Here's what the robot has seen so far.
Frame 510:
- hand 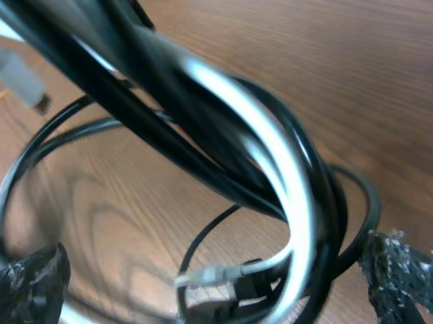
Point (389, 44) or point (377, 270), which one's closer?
Point (377, 270)

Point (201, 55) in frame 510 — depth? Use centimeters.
45.4 centimetres

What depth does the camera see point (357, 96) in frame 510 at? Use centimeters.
30.6 centimetres

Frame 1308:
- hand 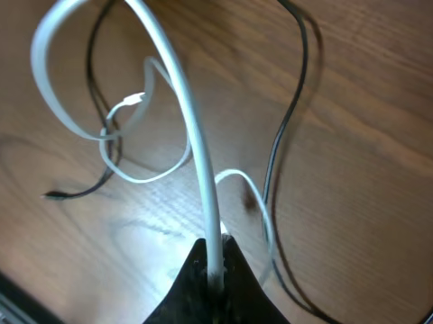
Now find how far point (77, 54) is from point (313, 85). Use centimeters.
27.7 centimetres

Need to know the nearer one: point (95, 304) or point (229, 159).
Point (229, 159)

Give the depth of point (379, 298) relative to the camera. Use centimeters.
29.1 centimetres

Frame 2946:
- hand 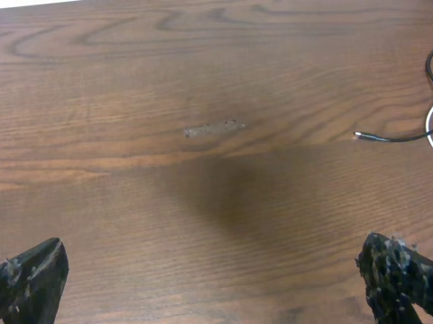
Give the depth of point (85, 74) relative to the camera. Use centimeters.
42.9 centimetres

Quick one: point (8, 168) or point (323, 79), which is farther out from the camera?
Point (323, 79)

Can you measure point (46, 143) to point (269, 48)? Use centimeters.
35.4 centimetres

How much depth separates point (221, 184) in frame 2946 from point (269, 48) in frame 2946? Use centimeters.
10.6 centimetres

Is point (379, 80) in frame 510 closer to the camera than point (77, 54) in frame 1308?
Yes

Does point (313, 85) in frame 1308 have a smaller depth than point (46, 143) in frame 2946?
Yes

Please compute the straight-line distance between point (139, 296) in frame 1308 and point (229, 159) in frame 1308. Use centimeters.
20.4 centimetres

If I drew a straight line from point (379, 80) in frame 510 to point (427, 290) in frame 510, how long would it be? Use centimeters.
28.6 centimetres

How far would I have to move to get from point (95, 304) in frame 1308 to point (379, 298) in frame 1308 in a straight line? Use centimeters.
33.1 centimetres

